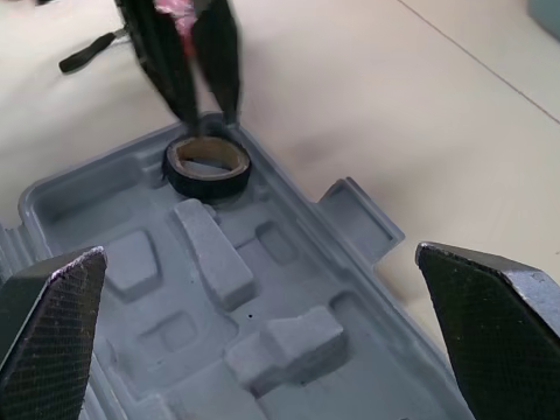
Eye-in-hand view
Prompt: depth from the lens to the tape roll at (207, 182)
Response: 8.8 in

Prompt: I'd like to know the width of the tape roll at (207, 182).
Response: 1.8 in

